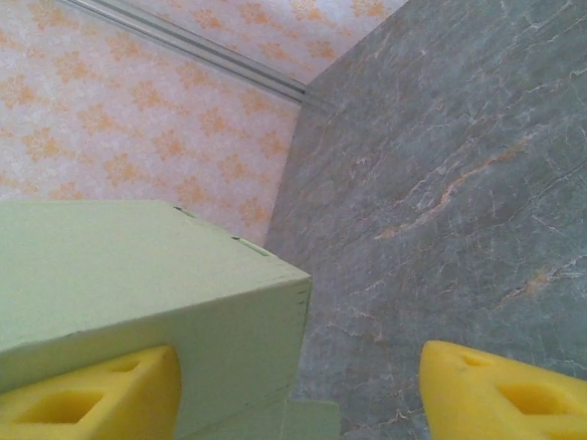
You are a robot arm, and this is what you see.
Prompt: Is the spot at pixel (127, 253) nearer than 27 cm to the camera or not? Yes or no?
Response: yes

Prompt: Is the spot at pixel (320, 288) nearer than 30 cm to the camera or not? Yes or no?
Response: no

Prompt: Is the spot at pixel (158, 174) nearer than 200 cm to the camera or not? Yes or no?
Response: yes

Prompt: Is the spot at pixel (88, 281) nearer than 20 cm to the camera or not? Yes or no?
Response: yes

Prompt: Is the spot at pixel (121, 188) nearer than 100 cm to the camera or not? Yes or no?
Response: yes

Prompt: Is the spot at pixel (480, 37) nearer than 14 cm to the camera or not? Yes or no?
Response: no

